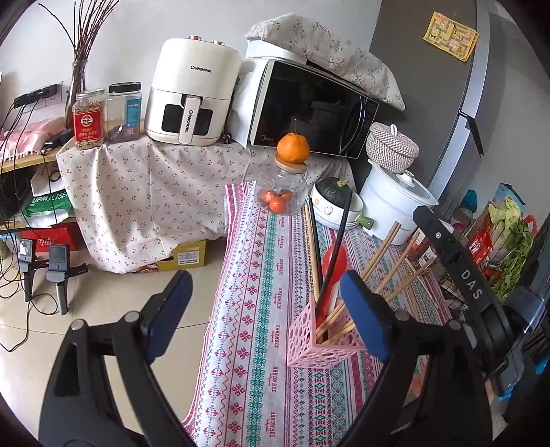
Question: Suppose the image is cut in two down the middle and only the right piece is saved. Is the part of the white pot at 390,196 in the saved piece?
Answer: yes

Question: If you swept your gaze across the photo from one side edge to the other, which edge, left or right, should you start from to reach the white pot at 390,196 as early as possible?
Answer: right

